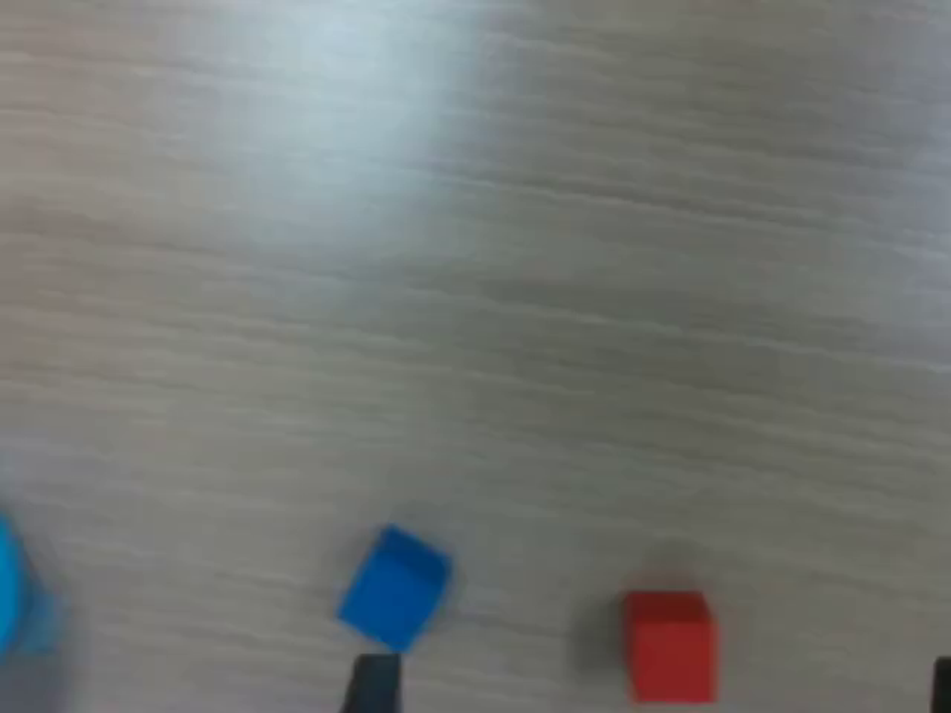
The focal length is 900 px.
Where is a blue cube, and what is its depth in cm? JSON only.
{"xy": [394, 594], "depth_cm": 27.8}
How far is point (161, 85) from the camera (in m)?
0.291
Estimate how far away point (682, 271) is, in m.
0.288
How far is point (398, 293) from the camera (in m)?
0.294
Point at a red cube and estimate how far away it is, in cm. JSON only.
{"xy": [672, 624], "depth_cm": 27.7}
